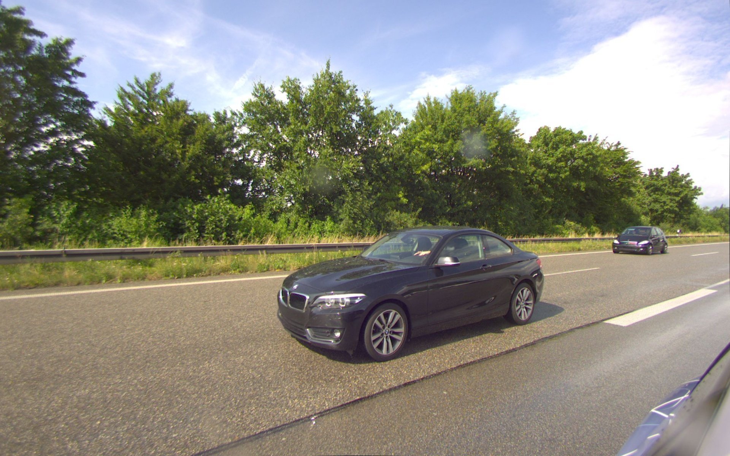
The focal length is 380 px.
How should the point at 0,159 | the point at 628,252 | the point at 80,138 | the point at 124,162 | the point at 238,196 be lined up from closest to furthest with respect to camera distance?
the point at 0,159 → the point at 80,138 → the point at 124,162 → the point at 238,196 → the point at 628,252

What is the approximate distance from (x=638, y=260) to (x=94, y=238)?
2049cm

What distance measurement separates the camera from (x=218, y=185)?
1838 cm

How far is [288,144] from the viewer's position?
18.7 metres

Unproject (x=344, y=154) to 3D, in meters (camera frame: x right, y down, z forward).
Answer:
(-0.86, -3.63, 20.70)

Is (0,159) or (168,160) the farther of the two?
(168,160)

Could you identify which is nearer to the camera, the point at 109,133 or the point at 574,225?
the point at 109,133

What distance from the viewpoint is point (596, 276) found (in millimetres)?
10916

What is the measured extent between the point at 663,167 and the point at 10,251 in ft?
204

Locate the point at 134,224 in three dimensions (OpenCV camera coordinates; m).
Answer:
(-7.37, 0.02, 12.33)

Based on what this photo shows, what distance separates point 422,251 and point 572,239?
22439 millimetres

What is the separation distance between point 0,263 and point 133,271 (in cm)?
263

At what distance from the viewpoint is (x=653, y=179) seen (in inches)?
1898

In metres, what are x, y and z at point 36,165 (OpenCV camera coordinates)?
(-12.32, -2.13, 14.38)

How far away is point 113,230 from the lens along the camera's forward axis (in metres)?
12.4

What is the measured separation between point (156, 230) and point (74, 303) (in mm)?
7391

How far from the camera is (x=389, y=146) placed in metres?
22.2

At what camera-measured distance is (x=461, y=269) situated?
4810mm

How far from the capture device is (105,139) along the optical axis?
14951 millimetres

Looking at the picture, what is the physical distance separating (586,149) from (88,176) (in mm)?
31823

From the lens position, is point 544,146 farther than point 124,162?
Yes

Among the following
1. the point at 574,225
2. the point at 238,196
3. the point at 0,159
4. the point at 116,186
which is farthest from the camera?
the point at 574,225

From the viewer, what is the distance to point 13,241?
10.6 meters
